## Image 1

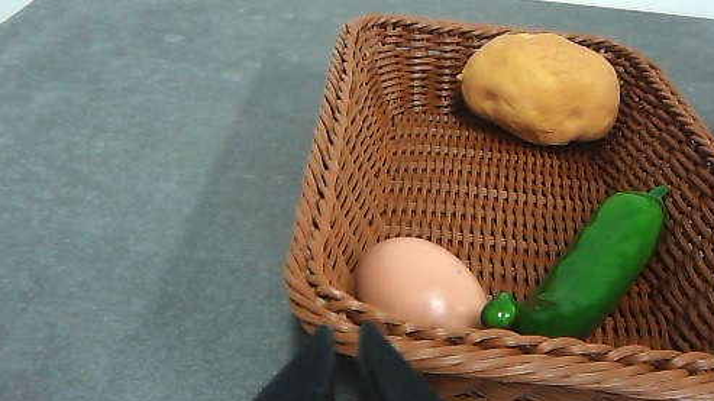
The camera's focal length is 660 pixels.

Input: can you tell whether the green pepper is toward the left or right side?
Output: right
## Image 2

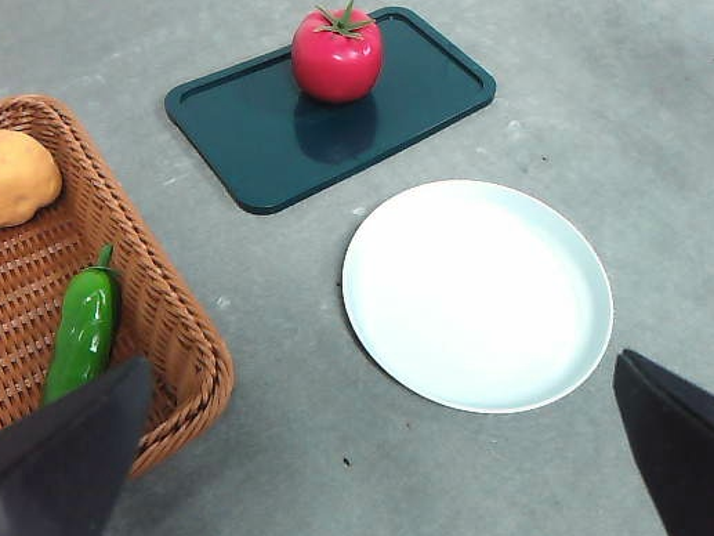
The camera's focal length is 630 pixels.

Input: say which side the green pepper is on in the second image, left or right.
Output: left
